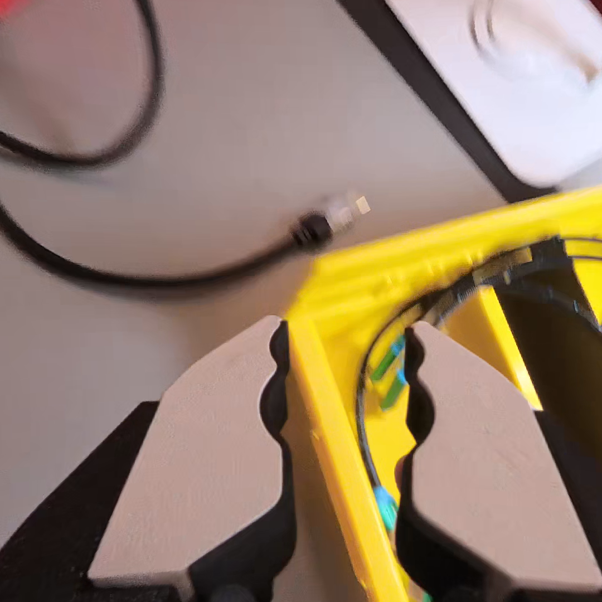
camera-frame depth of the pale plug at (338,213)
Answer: I'd estimate 31.5 cm.
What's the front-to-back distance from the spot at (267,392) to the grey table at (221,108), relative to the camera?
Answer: The gap is 24.8 cm.
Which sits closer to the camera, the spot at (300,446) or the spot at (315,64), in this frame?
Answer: the spot at (300,446)
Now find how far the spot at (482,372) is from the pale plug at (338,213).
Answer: About 22.9 cm apart.
